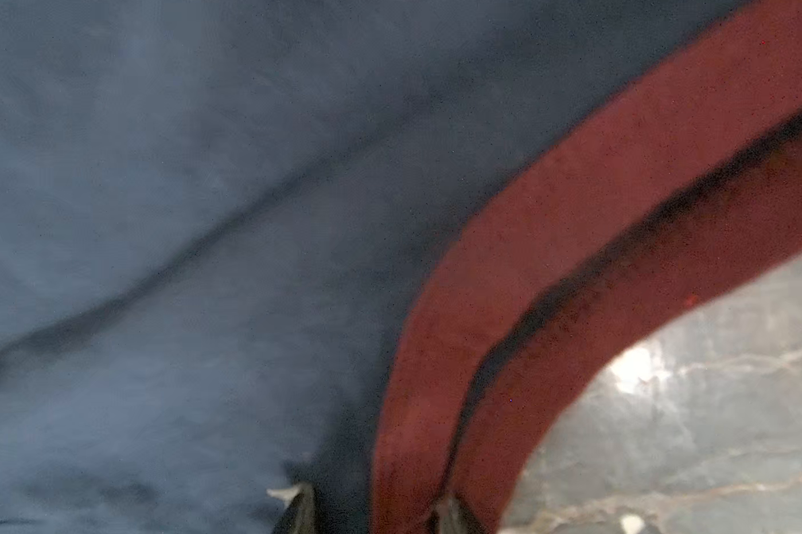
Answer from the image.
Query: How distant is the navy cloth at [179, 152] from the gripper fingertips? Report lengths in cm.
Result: approximately 8.8 cm
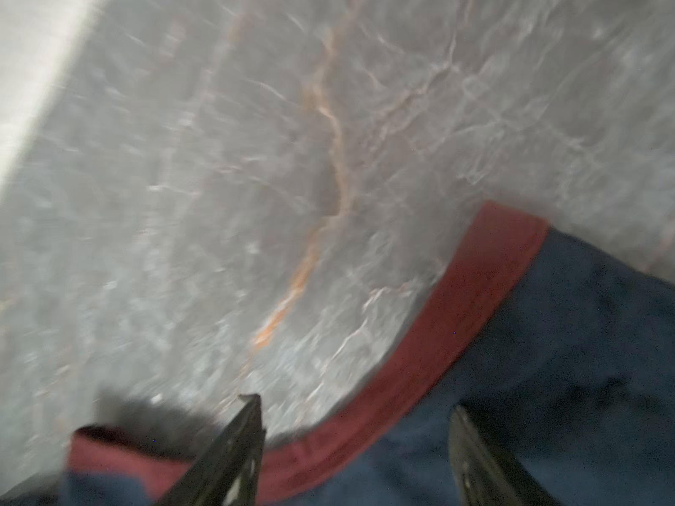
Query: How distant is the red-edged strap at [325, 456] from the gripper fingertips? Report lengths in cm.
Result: approximately 4.2 cm
